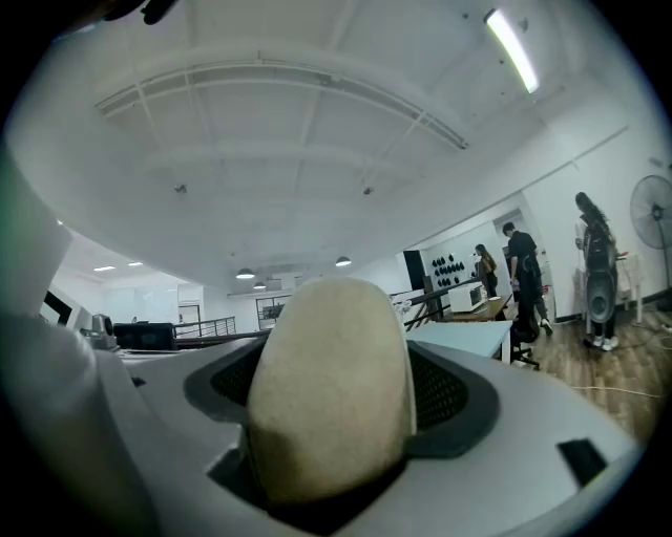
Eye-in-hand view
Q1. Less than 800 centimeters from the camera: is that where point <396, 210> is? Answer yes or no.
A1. Yes.

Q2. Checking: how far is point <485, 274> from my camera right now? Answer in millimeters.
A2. 2317

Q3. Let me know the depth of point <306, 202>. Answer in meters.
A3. 3.607

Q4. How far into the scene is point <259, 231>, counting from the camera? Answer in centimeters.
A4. 423.7

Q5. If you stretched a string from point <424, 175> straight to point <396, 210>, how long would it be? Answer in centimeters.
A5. 115.1

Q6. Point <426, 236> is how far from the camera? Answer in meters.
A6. 3.239

